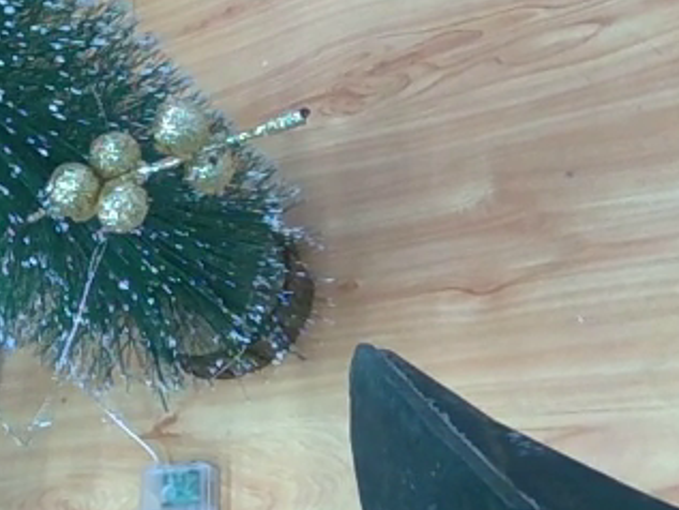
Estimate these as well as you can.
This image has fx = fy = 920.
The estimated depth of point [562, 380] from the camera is 37.4 centimeters.
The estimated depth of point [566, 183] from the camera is 40.4 centimeters.
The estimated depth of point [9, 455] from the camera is 46.4 centimeters.
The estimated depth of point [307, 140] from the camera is 46.6 centimeters.
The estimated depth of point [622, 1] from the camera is 42.7 centimeters.
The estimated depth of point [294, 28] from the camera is 49.9 centimeters.
